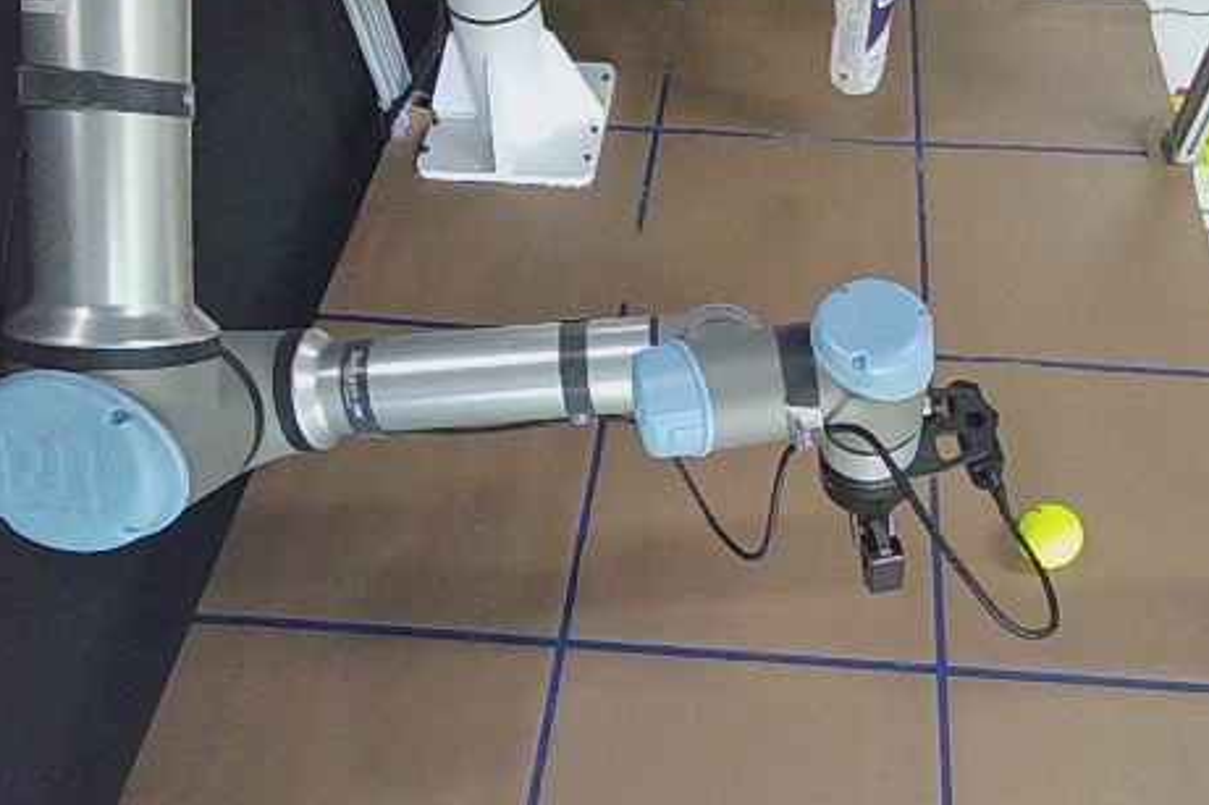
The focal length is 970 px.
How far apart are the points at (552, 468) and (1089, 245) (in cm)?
79.1
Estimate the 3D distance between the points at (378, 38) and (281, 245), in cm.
32.0
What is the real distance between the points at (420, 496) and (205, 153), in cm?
47.3
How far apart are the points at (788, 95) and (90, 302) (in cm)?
112.8
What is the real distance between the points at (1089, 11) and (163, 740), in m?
1.665
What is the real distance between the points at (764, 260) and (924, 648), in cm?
56.7
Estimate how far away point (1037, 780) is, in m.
0.944
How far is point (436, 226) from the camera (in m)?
1.363
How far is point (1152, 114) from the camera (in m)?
1.500
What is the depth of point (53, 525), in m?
0.575
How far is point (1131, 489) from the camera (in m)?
1.128
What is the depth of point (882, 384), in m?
0.592
